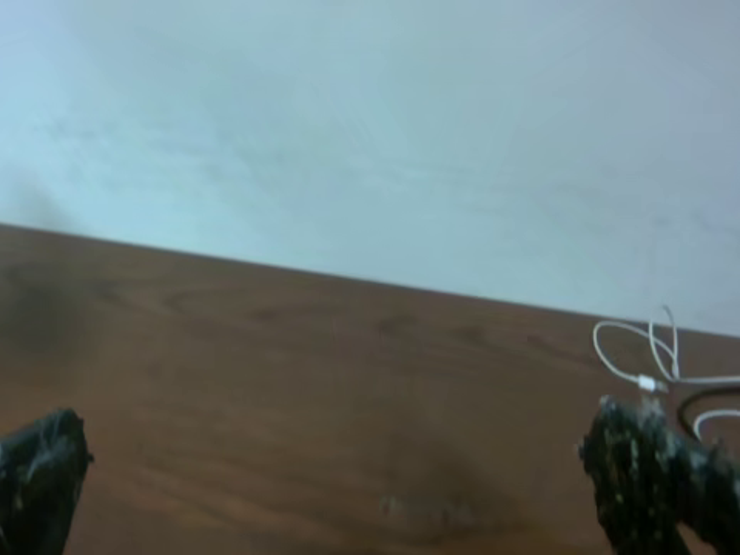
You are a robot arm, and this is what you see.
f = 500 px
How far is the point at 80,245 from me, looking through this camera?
The point at 80,245 sits about 62.4 cm away.
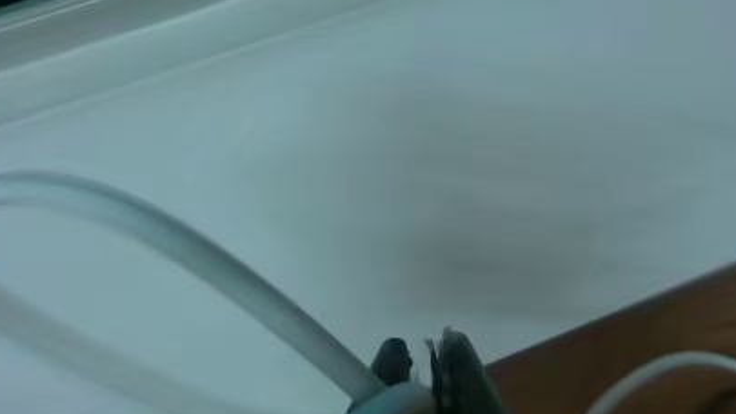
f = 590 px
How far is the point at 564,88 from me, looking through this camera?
The point at 564,88 sits about 33.1 cm away.
